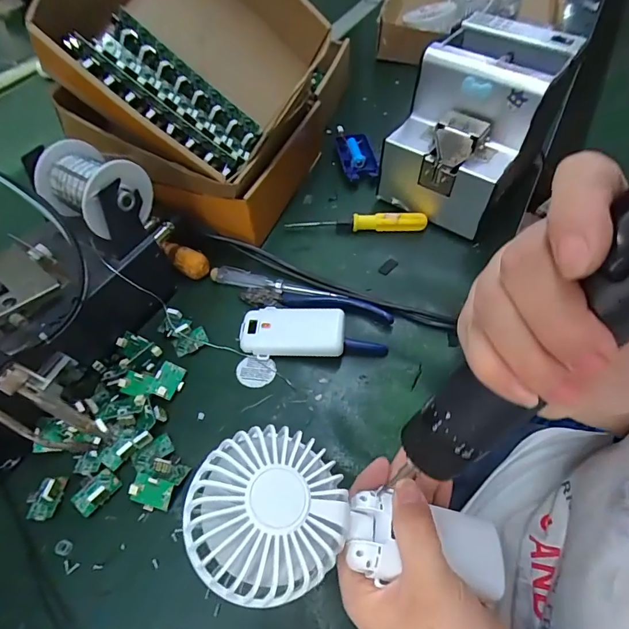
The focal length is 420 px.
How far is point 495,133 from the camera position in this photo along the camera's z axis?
1.394 ft

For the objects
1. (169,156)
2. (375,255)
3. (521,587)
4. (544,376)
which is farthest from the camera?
(375,255)

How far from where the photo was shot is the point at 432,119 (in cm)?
45.0

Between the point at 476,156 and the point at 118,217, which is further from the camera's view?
the point at 476,156

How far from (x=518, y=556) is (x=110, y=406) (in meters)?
0.333

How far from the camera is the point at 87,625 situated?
10.75 inches

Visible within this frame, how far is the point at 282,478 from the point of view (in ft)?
0.743

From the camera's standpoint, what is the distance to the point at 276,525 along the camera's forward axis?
0.695ft

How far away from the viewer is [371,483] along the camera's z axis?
0.265 m

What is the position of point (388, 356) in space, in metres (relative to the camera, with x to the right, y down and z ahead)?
(0.067, 0.038, 0.384)

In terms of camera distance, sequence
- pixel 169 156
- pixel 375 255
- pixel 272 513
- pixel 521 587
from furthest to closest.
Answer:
1. pixel 375 255
2. pixel 169 156
3. pixel 521 587
4. pixel 272 513

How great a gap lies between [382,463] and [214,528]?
111mm

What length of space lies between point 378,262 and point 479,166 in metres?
0.134

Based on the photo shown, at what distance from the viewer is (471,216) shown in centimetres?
44.1

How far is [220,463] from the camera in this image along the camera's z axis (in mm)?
225

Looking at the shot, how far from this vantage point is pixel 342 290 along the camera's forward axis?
0.421 m

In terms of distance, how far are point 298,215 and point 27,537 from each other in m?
0.392

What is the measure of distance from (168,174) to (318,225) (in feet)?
0.538

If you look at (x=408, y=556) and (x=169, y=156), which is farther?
(x=169, y=156)

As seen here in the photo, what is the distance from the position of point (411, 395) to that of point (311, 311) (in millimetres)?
114

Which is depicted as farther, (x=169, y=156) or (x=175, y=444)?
(x=169, y=156)

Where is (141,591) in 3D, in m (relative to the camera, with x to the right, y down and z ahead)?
(-0.116, 0.186, 0.284)

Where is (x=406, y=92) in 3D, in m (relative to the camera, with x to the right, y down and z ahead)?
(0.148, -0.360, 0.686)
